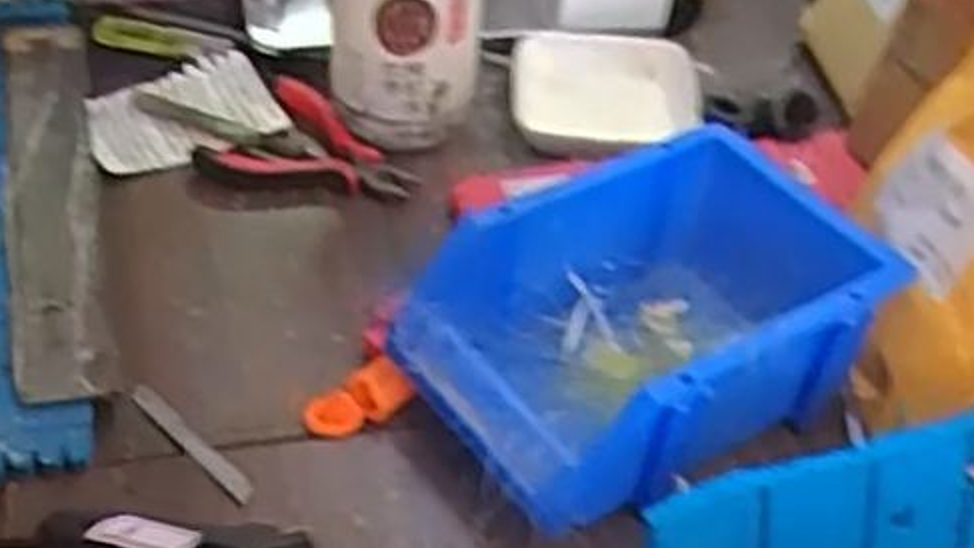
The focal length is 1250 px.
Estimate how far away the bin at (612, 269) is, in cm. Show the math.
Edges: (442, 422), (840, 210)
Physical size across the line of sight ≈ 19.2 cm
Size in the image = √((840 − 442)² + (422 − 210)²) = 451 px
Depth = focal length × physical size ÷ size in the image = 1250 × 19.2 ÷ 451 = 53.2 cm
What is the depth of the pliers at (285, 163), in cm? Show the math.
Edges: (195, 163), (418, 182)
Physical size across the line of sight ≈ 12.0 cm
Size in the image = √((418 − 195)² + (182 − 163)²) = 224 px
Depth = focal length × physical size ÷ size in the image = 1250 × 12.0 ÷ 224 = 67.0 cm
